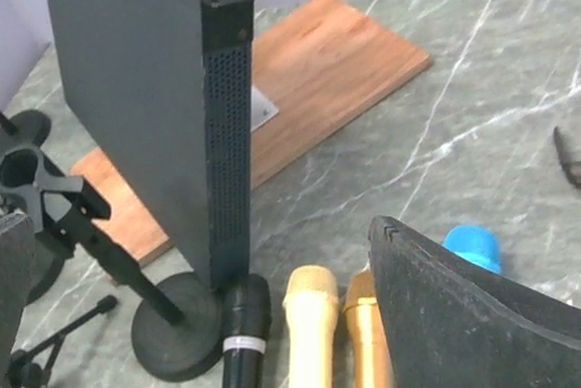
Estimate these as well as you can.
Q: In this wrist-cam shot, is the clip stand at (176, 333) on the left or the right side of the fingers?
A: left
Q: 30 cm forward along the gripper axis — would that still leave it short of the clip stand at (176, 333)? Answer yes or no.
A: no
